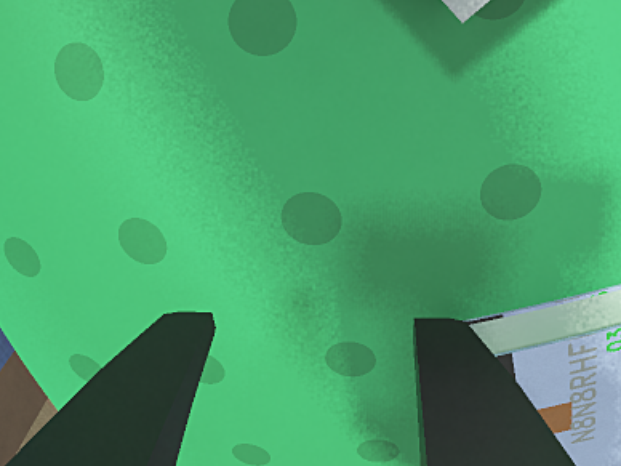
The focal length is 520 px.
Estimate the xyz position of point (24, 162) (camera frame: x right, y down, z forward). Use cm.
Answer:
(-9.5, -2.2, 15.5)

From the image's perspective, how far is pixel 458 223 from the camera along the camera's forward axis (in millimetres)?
143

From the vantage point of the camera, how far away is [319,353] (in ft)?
0.583

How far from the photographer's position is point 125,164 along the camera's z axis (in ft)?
0.490

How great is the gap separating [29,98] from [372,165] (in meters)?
0.107

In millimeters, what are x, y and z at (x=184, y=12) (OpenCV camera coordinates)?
(-33, -56, 123)

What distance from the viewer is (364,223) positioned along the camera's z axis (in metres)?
0.148

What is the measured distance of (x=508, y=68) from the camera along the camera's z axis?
0.118m

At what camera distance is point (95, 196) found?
15.7cm

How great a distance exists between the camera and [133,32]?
128mm

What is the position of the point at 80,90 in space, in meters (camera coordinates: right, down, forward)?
(-0.068, -0.040, 0.139)

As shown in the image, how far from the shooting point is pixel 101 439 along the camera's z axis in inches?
2.26

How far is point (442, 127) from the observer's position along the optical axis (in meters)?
0.129
